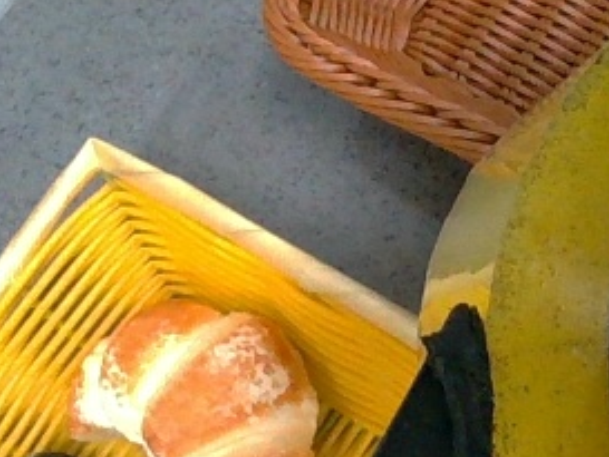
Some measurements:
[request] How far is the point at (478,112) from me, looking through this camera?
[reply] around 0.282 metres
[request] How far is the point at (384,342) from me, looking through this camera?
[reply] around 0.271 metres
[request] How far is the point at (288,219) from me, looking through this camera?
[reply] around 0.362 metres
